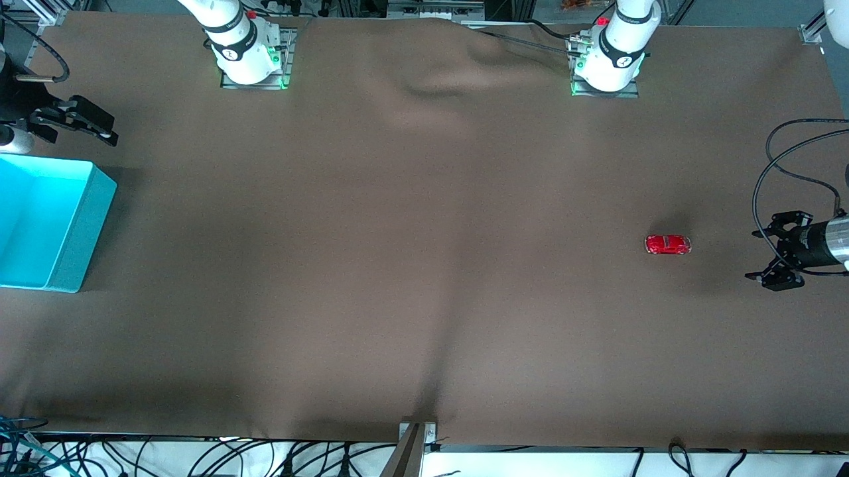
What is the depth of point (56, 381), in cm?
99.3
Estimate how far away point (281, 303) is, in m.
1.051
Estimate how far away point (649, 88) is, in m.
1.250
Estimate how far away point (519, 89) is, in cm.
124.1
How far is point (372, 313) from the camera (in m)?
1.044
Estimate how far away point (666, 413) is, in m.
0.974
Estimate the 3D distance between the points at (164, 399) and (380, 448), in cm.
50.4
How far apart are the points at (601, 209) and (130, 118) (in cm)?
132.1
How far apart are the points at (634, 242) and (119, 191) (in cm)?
135.3
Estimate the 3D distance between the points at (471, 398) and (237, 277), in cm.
64.0
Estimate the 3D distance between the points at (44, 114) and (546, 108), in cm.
109.1
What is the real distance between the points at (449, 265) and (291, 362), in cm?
43.9
